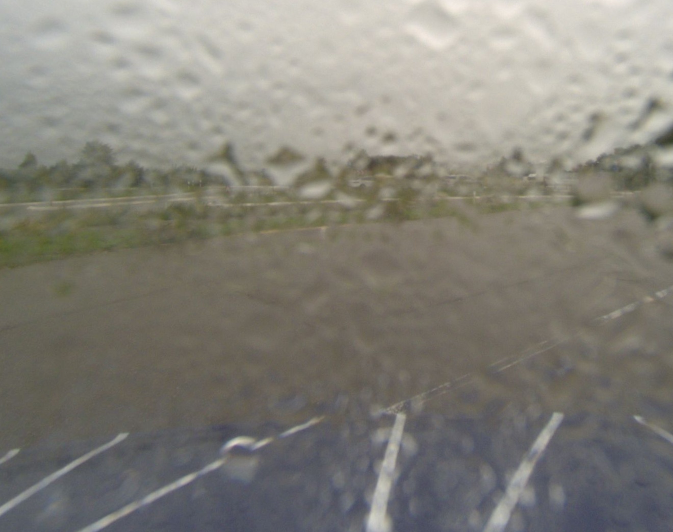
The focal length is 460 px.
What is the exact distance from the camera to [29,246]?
33.2 ft

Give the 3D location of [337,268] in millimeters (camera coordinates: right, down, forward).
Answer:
(79, 26, 8057)

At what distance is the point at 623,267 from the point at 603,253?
1.25 meters

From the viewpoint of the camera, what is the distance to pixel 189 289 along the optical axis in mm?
6937

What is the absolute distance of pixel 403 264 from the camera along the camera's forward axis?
26.9ft

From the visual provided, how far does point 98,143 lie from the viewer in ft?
164

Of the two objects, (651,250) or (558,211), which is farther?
(558,211)

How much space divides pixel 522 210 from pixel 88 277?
14442 millimetres

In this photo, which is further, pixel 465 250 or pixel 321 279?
pixel 465 250

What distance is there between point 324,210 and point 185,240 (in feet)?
61.8

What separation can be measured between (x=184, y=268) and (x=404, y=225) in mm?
7006

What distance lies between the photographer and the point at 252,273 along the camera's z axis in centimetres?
786

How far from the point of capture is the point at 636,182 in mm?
55291

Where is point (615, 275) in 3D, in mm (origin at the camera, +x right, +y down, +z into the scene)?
(4491, 186, 7007)

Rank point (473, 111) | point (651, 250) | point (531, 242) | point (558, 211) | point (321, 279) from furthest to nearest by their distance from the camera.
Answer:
point (473, 111), point (558, 211), point (531, 242), point (651, 250), point (321, 279)

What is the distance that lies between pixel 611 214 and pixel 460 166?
60754 mm

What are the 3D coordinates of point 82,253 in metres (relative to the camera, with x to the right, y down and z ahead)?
(-4.60, -0.32, 9.50)

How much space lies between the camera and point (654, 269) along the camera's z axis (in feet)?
23.8

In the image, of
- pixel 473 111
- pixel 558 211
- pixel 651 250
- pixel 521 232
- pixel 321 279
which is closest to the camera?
pixel 321 279

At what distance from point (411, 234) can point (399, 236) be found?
33 cm

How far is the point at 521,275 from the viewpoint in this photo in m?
7.21

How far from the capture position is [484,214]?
624 inches

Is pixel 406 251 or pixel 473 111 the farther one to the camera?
pixel 473 111
